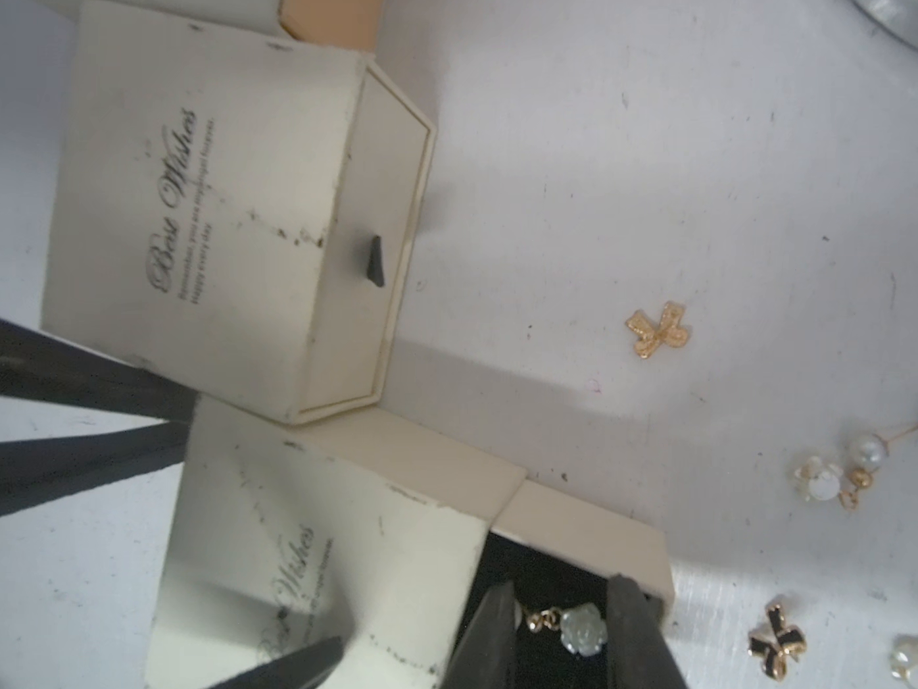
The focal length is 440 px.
forward gripper travel left to the gold bow at pixel <658, 330>: 5 centimeters
lateral correction for the cream jewelry box at pixel <306, 555>: left
the black bow at pixel <783, 634> from gripper fingertips: 7 centimeters
the gold bow at pixel <658, 330> left/right of gripper: right
distance from camera to the cream jewelry box at pixel <306, 555>: 11 centimeters
